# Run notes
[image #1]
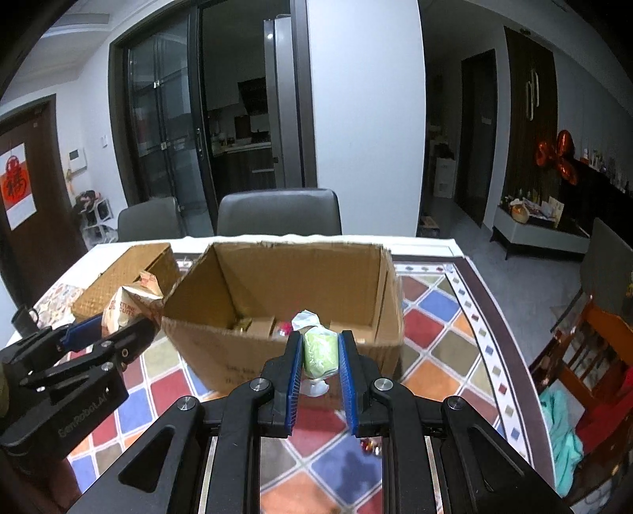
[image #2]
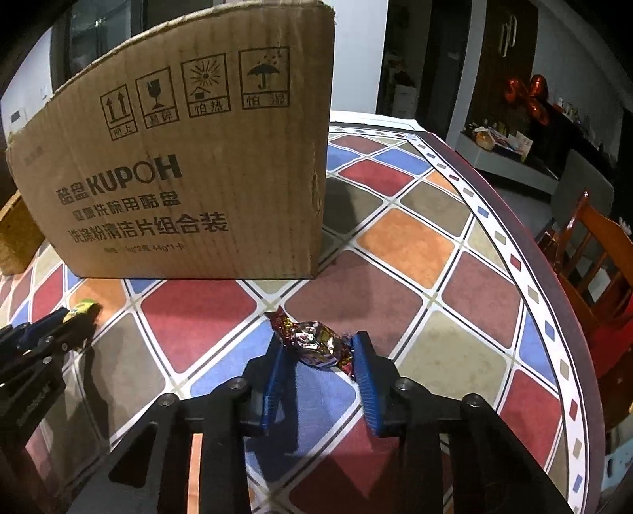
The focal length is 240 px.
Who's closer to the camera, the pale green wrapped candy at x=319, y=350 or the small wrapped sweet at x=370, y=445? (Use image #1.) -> The pale green wrapped candy.
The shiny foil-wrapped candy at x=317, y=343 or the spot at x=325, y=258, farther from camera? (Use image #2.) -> The spot at x=325, y=258.
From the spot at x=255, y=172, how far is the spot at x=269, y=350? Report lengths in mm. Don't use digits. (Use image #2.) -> Seventy-five millimetres.
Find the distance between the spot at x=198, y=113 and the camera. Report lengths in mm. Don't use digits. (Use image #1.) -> One thousand one hundred fifty-one millimetres.
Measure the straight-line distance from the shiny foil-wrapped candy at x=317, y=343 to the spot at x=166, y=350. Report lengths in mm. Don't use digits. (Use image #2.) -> Ninety-two millimetres.
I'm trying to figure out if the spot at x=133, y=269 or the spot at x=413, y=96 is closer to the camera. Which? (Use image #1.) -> The spot at x=133, y=269.
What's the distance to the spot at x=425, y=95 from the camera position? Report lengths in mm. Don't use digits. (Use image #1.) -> Nine hundred twenty-three millimetres.
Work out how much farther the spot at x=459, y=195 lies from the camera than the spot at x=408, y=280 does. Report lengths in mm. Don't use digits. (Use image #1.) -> Two thousand three hundred fifty-six millimetres.
